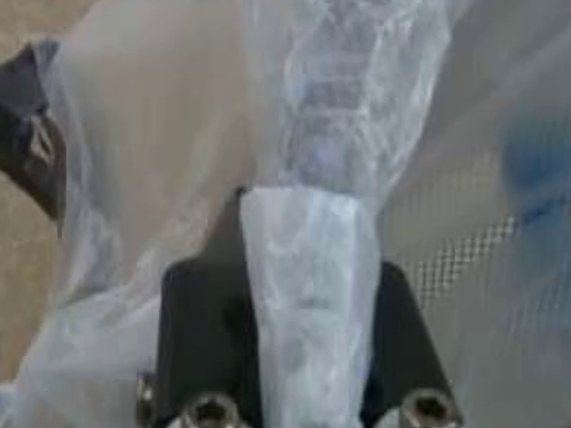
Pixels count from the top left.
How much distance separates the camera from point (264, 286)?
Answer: 105 millimeters
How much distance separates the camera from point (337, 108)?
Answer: 112 millimeters
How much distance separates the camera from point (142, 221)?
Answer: 175 millimeters
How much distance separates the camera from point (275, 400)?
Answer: 98 millimeters
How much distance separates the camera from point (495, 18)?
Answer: 175 millimeters
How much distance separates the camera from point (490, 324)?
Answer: 264 millimeters
